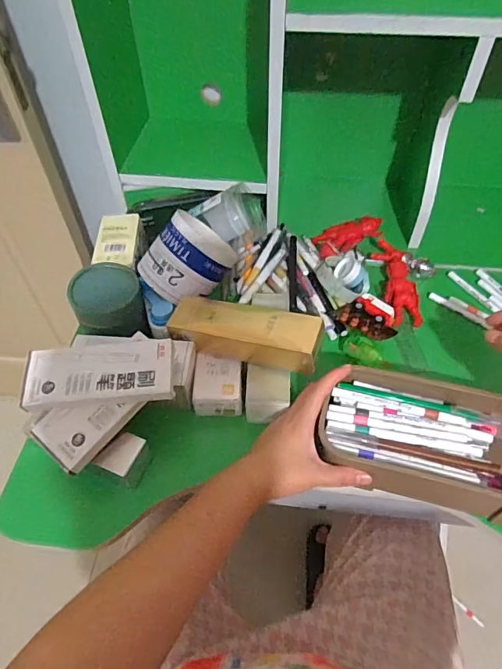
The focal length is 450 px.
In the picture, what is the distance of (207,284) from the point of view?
55.1 cm

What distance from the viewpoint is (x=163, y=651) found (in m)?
0.361

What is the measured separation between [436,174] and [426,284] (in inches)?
5.96

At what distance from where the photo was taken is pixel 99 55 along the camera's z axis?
0.638m

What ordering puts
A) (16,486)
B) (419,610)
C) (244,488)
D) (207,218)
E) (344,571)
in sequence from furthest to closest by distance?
(207,218), (344,571), (419,610), (16,486), (244,488)

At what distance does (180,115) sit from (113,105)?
0.354 feet

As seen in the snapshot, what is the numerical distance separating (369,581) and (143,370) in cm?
39.0

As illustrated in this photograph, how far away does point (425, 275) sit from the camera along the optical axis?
64.8cm

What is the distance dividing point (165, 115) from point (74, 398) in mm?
504

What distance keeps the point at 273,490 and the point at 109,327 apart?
0.261m

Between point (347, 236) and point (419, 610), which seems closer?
point (419, 610)

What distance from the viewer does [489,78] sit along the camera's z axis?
2.059 ft

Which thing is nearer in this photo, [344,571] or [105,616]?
[105,616]

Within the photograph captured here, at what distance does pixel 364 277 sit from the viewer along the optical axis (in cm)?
62.1

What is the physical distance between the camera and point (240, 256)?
64.8cm

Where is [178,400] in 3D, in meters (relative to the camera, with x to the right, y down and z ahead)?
(-0.080, 0.073, 0.501)

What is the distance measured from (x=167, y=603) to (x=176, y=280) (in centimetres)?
33.2

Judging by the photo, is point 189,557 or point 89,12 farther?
point 89,12

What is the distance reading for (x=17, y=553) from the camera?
1258mm

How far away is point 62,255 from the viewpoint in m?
1.019

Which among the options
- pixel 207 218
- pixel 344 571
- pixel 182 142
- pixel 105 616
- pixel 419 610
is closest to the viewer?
pixel 105 616

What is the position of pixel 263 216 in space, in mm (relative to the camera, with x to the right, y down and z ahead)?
(19, -175, 668)

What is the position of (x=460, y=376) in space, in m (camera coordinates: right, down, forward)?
(0.256, 0.051, 0.551)
